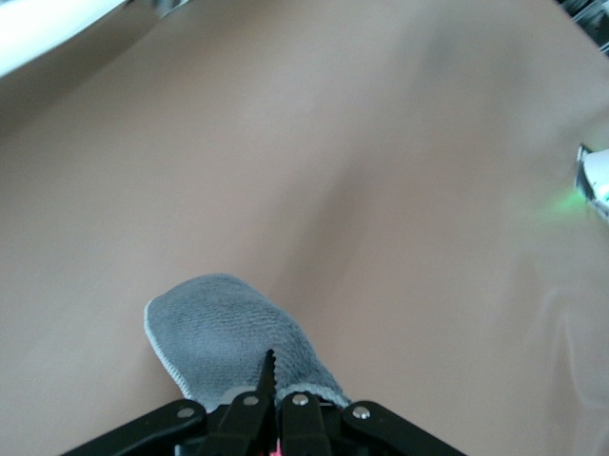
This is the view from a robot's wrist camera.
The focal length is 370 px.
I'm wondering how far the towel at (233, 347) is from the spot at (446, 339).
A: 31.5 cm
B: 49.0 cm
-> B
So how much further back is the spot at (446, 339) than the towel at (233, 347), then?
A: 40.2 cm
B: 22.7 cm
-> A
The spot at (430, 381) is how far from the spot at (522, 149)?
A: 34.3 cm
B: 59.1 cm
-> B
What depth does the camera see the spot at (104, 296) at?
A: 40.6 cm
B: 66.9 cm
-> A
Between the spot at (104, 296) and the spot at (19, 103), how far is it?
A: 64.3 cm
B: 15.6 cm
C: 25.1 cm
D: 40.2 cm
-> C
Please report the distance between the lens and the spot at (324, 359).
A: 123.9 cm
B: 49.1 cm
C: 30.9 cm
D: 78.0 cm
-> B
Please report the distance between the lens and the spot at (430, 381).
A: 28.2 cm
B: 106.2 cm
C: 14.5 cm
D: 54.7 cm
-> D
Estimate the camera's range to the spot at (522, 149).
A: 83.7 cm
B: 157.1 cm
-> A
